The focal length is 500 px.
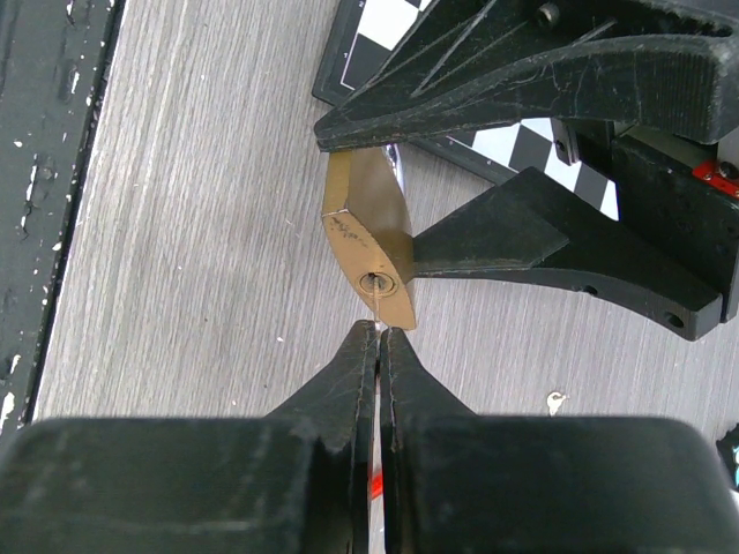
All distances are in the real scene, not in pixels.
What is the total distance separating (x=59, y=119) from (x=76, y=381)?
0.145 metres

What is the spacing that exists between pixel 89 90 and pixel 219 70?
72 millimetres

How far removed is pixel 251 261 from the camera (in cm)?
32.2

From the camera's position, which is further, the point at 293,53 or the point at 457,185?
the point at 457,185

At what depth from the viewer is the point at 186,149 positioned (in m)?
0.301

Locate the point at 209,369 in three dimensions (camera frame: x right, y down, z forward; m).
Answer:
(-0.100, 0.058, 0.316)

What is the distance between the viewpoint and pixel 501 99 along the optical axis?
0.442ft

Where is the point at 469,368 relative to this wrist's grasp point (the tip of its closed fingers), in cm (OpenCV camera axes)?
(7.8, 5.7, 25.1)

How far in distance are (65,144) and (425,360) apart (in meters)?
0.271

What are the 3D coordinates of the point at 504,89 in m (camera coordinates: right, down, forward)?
(0.036, -0.050, 0.132)

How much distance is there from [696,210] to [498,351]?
27.9 centimetres

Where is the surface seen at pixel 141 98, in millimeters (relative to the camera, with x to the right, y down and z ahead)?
(-130, -102, 289)

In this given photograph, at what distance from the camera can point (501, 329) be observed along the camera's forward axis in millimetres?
411

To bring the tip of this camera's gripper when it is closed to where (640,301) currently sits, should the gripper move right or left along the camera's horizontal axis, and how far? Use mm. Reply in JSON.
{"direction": "right", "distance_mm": 94}

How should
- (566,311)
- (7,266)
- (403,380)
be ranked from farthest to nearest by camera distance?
(566,311), (7,266), (403,380)

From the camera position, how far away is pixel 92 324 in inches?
11.33

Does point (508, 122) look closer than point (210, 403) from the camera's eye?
Yes

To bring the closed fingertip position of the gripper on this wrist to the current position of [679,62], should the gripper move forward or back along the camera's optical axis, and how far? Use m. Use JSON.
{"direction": "back", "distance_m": 0.050}

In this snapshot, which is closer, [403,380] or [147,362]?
[403,380]

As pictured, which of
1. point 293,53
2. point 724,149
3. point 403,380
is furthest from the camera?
point 293,53

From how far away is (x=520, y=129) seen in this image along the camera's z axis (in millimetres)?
378

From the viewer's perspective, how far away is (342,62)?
316 mm

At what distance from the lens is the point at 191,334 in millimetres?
311

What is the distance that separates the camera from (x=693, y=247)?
15.6 centimetres

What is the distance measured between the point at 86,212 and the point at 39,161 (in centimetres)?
3.4

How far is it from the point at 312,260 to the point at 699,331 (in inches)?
9.15

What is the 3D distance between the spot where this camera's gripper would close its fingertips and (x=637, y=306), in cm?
9.9
